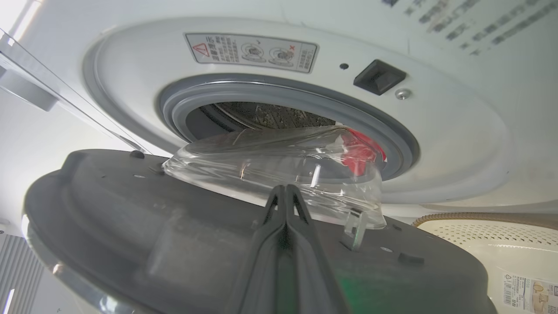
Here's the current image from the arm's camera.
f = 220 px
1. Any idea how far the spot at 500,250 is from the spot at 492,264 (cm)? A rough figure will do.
3 centimetres
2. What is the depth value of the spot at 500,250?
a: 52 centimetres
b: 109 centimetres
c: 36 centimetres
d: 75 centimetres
c
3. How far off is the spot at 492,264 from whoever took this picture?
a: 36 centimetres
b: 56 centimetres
a
